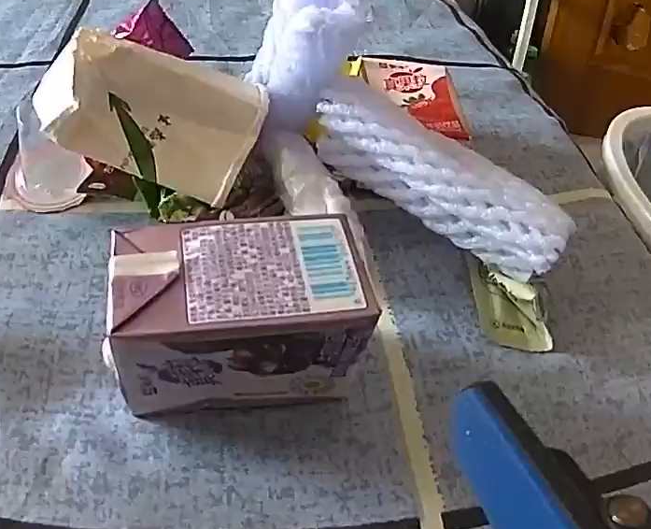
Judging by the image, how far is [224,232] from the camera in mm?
158

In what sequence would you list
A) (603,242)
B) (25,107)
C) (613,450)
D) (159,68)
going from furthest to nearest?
(25,107), (603,242), (159,68), (613,450)

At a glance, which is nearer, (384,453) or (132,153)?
(384,453)

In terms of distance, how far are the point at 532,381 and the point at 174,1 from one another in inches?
15.62

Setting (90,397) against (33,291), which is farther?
(33,291)

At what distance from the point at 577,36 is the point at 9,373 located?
1.401 metres

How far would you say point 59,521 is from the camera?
141 mm

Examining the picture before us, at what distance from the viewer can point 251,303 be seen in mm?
146

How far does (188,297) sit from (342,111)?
0.358ft

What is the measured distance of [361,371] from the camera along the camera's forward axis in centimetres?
19.6

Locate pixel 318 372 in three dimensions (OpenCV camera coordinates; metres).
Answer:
(-0.001, 0.032, 0.168)

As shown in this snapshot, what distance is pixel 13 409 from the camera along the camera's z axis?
0.162 m

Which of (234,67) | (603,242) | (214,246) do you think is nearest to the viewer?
(214,246)

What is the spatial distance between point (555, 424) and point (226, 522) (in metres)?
0.116

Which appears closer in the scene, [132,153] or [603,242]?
[132,153]

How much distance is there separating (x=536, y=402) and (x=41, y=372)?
17.3 centimetres

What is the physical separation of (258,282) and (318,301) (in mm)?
17

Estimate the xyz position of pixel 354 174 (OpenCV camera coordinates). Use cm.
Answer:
(1.2, -3.6, 23.3)

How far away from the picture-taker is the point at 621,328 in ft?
0.733

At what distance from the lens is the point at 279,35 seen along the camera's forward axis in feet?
0.673

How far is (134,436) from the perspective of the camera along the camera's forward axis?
16.5 centimetres

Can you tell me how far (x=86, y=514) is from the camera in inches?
5.67

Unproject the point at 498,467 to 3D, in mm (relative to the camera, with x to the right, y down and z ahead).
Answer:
(31, 36, 94)
